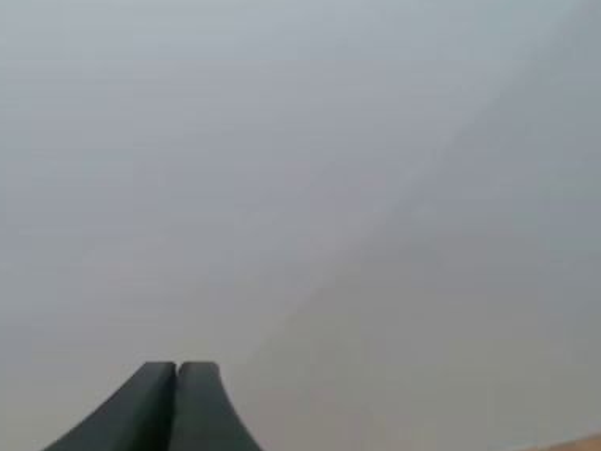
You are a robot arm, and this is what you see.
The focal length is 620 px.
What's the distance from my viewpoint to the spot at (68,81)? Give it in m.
I'd estimate 0.457m.
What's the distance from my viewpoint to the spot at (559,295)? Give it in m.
I'd estimate 0.602m.
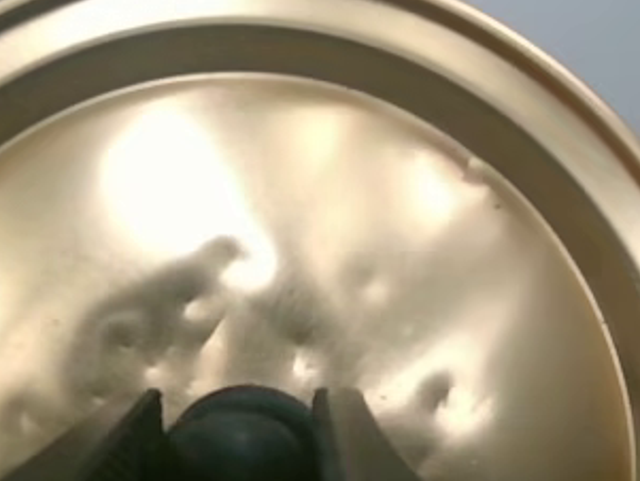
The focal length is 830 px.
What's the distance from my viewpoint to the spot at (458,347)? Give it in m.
I'd estimate 0.143m.
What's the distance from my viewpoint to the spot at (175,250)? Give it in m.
I'd estimate 0.143m.
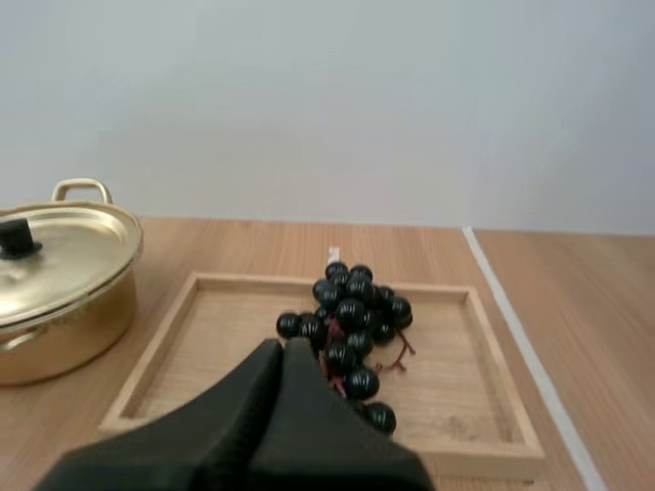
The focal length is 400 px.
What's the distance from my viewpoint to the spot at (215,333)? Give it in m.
I'd estimate 0.324m.
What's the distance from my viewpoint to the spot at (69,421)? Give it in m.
I'd estimate 0.263m.
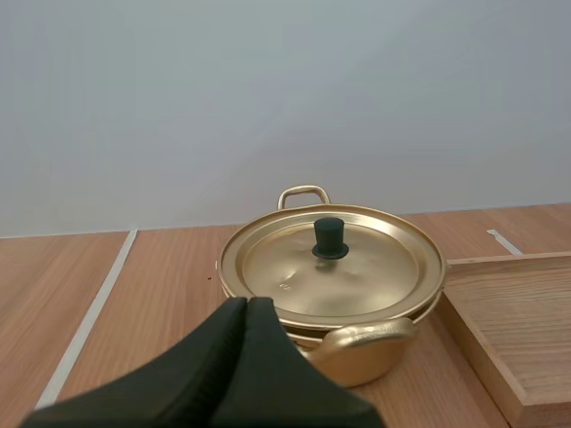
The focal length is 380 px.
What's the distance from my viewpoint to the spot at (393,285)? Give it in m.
I'd estimate 0.261m.
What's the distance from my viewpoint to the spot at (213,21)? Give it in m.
I'd estimate 0.390m.
